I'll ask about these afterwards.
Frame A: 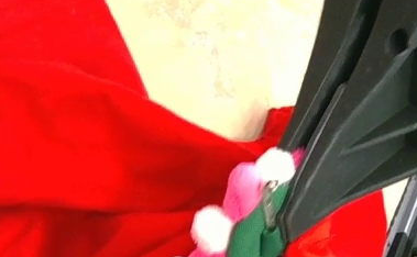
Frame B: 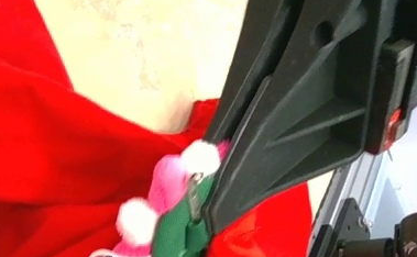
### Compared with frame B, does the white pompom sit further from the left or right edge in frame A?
Left

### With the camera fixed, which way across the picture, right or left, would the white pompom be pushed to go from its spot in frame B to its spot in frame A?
Right

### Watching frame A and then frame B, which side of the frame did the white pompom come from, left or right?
Right

